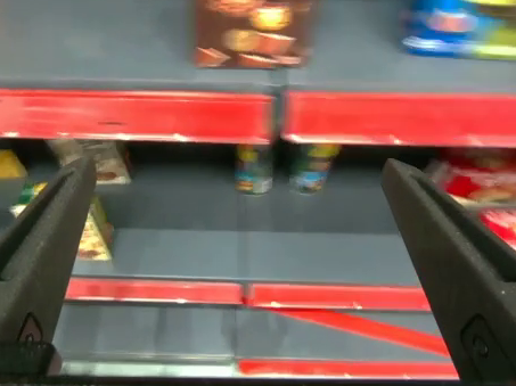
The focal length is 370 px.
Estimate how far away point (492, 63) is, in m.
0.311
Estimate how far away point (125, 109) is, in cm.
30.2
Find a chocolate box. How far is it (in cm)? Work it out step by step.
Pixel: (255, 9)
Edges: (195, 22), (312, 22)
Span in the image = 312 − 195 = 117 px
Actual span ≈ 9.1 cm
Distance = focal length × actual span ÷ span in the image = 370 × 9.1 ÷ 117 = 28.8 cm
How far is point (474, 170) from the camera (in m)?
0.588
